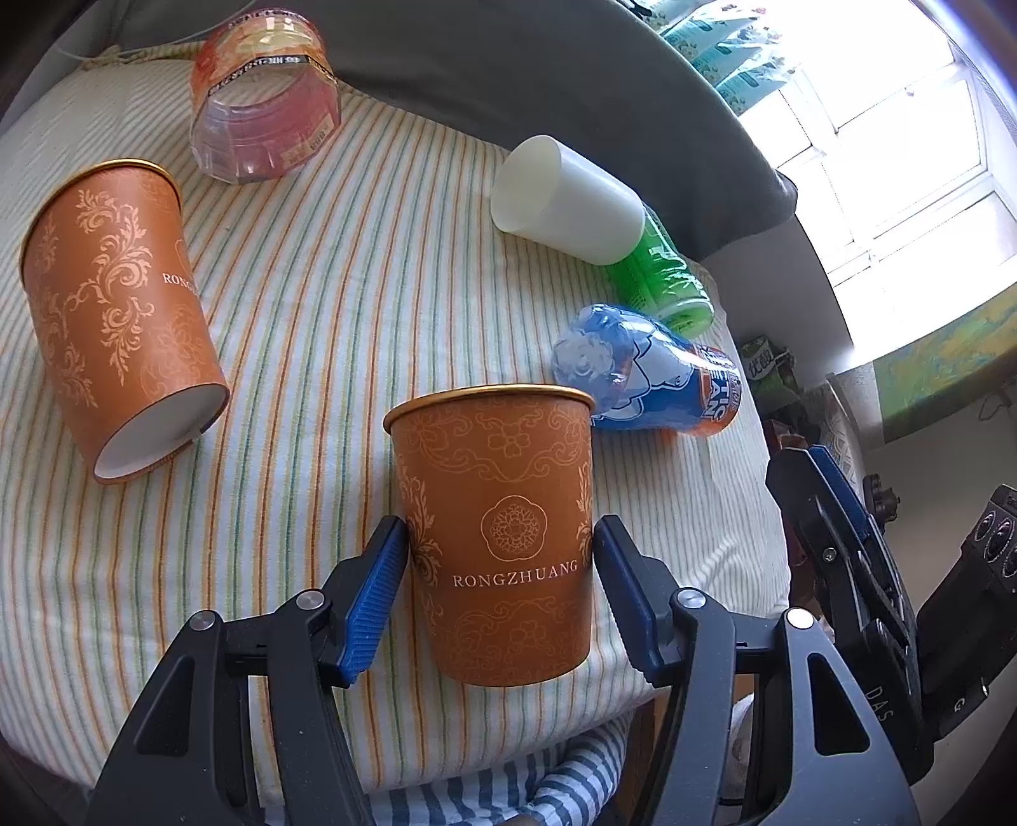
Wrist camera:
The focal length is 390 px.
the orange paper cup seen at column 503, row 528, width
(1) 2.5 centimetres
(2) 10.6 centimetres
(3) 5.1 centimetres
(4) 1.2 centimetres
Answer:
(3)
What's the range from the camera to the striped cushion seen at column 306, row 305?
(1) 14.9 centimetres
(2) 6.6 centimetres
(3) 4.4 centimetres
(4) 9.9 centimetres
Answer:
(1)
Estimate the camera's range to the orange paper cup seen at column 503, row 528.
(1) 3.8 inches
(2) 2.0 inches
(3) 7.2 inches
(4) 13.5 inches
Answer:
(1)
